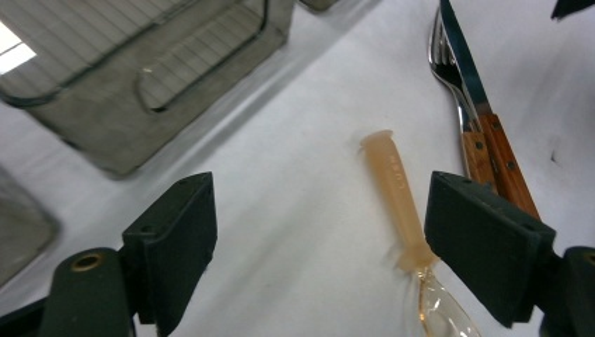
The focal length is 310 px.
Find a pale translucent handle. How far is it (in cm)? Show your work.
Location: (418, 256)
Opposite edges: (371, 134), (420, 269)
Size in the image = sqrt((420 - 371)^2 + (269 - 134)^2) = 144 px
Actual size ≈ 8.5 cm
Distance from the camera = focal length * actual size / size in the image = 310 * 8.5 / 144 = 18.3 cm
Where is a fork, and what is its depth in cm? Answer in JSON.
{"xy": [442, 63], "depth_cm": 22.6}
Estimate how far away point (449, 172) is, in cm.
19.8
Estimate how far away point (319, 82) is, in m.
0.211
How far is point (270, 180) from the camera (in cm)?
17.9
